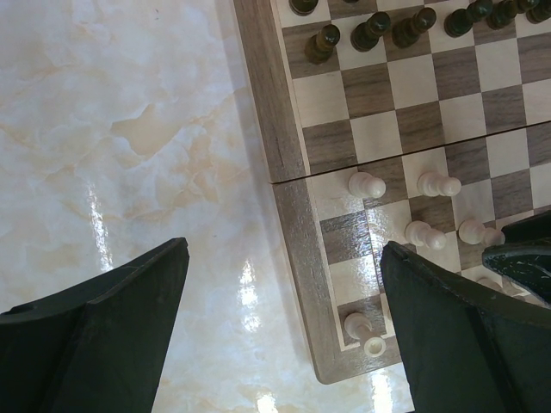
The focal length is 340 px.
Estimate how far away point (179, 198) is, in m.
0.224
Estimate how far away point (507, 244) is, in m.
0.186
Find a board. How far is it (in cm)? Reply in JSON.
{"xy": [337, 232], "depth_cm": 21.6}
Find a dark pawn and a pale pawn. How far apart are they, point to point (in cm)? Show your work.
Dark pawn: pixel (364, 38), depth ≈ 19.2 cm
Pale pawn: pixel (433, 184), depth ≈ 20.7 cm
Gap in the image plane ≈ 9.5 cm
Depth gap = 20.7 - 19.2 = 1.5 cm
Total distance = √(gap in the image plane² + depth gap²) = √(9.5² + 1.5²) = 9.6 cm
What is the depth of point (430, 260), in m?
0.230
